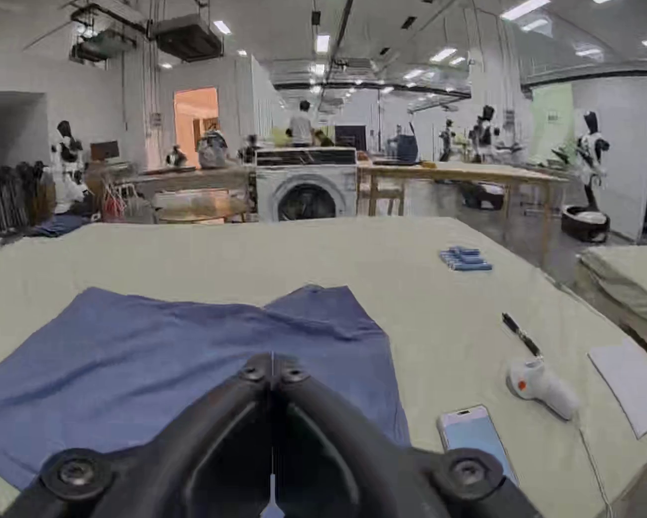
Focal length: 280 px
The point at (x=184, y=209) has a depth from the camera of 1.97 m.
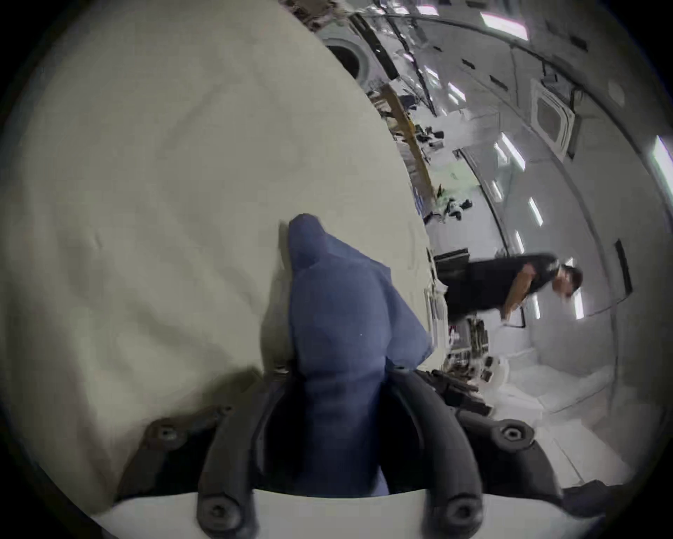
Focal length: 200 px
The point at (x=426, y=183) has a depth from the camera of 1.99 m.
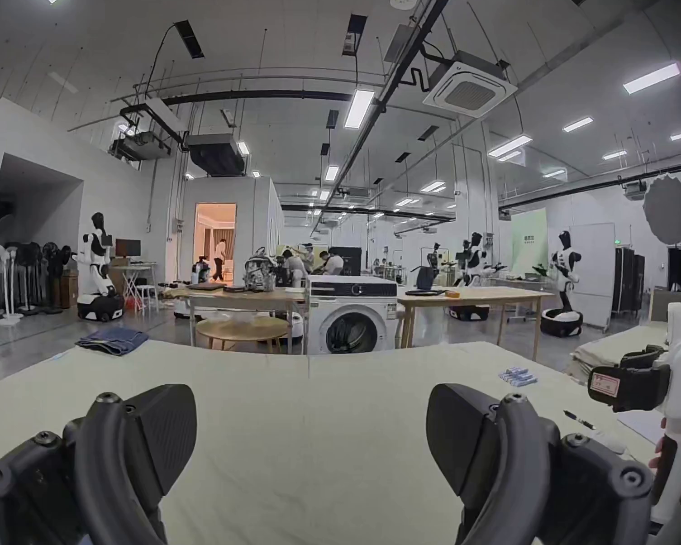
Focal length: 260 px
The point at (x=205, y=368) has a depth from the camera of 0.82 m.
